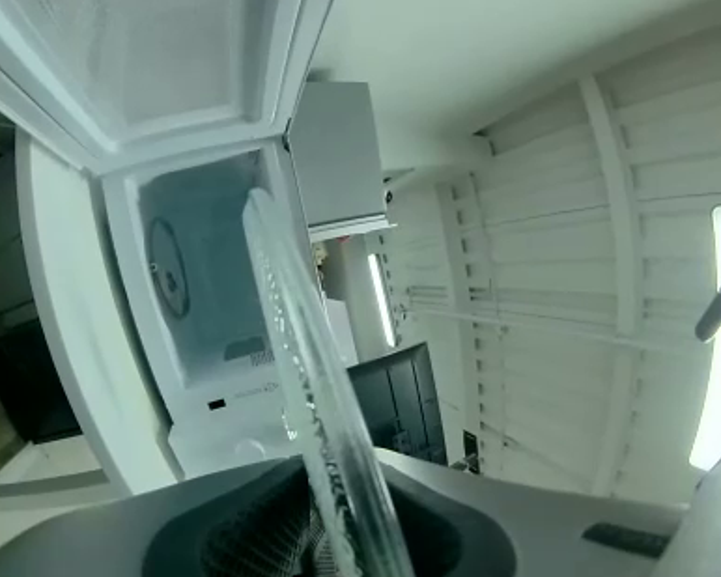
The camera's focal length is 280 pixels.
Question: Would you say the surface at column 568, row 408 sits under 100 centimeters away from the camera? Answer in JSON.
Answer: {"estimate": false}

